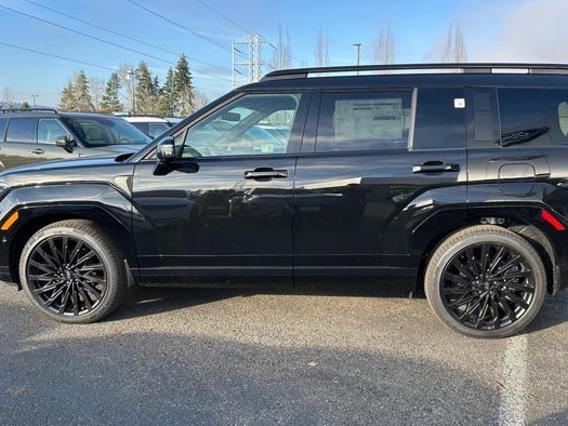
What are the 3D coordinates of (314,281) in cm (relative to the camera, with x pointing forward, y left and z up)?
(374, -24, -54)

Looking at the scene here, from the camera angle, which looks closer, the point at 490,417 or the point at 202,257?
the point at 490,417

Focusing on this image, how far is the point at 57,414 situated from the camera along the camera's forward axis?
2742 millimetres

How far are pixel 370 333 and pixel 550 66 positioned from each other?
2467mm

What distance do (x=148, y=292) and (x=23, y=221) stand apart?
1.30 metres

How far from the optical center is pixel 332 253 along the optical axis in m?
3.60

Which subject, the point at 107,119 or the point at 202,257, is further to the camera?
the point at 107,119

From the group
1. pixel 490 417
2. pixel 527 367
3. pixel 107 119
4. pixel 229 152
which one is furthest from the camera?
pixel 107 119

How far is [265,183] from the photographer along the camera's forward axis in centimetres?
354

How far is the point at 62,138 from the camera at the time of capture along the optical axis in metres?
7.86

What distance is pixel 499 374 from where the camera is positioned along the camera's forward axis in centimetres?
301

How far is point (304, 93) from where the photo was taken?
3.61 metres

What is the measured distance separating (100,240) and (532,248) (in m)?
3.28

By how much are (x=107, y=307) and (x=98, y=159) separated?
4.07 feet

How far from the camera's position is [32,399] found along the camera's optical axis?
9.48 feet

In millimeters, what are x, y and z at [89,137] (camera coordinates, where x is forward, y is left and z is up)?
(8095, 3238, 1252)

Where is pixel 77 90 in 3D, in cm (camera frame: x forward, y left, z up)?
(8173, 3461, 2061)

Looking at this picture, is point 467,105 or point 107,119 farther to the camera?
point 107,119

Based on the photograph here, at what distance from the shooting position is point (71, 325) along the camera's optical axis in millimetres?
3933

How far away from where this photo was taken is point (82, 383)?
3055 millimetres

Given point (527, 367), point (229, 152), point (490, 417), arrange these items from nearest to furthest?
point (490, 417), point (527, 367), point (229, 152)

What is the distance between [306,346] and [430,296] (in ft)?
3.29

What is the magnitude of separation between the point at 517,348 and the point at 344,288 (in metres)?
1.66
